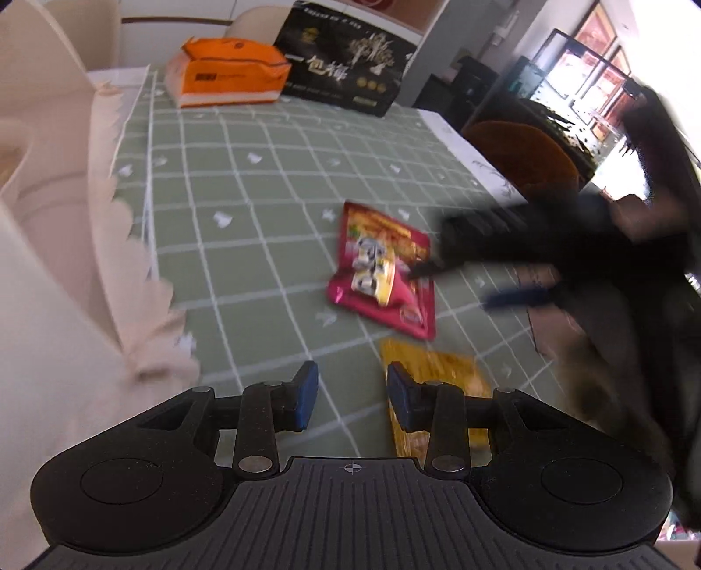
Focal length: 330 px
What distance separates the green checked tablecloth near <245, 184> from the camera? Approximately 287 millimeters.
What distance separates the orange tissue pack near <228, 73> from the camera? Approximately 329 millimeters.
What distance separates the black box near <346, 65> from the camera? Approximately 457 millimeters.
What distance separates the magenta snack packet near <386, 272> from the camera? Approximately 265 millimeters.
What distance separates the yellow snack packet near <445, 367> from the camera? Approximately 244 millimeters.
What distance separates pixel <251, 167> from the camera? Approximately 305 millimeters.
